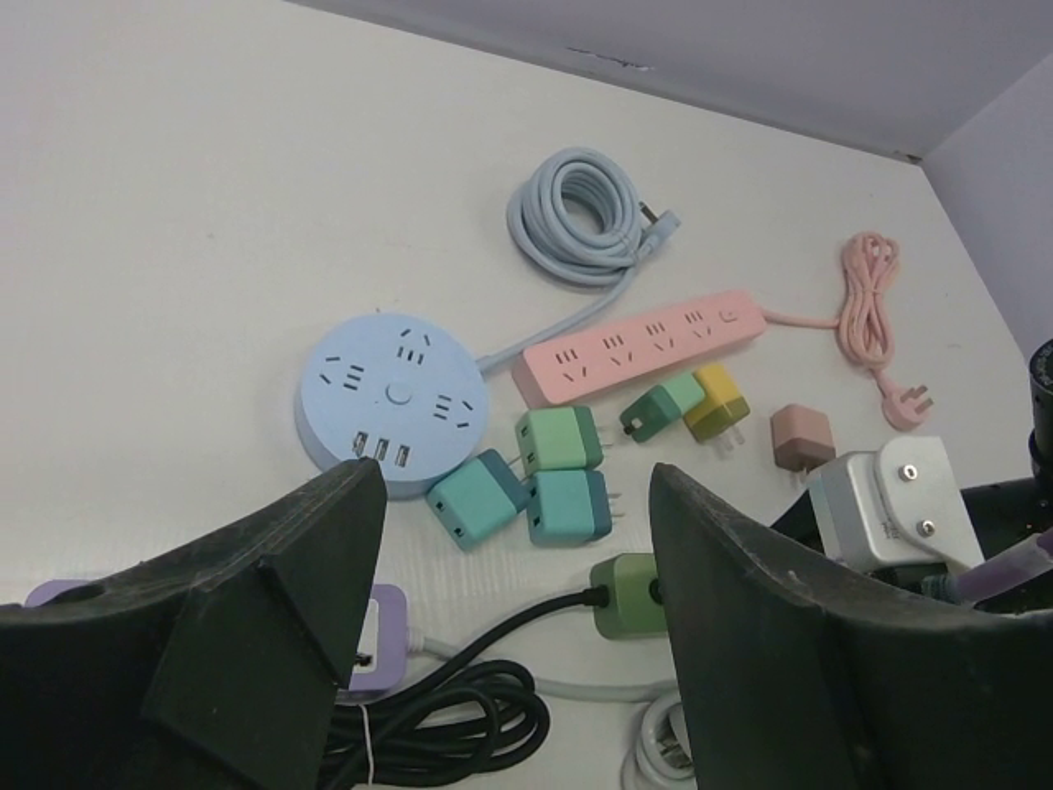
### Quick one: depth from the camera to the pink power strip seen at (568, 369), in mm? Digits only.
427

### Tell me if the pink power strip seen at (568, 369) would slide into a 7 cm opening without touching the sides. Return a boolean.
true

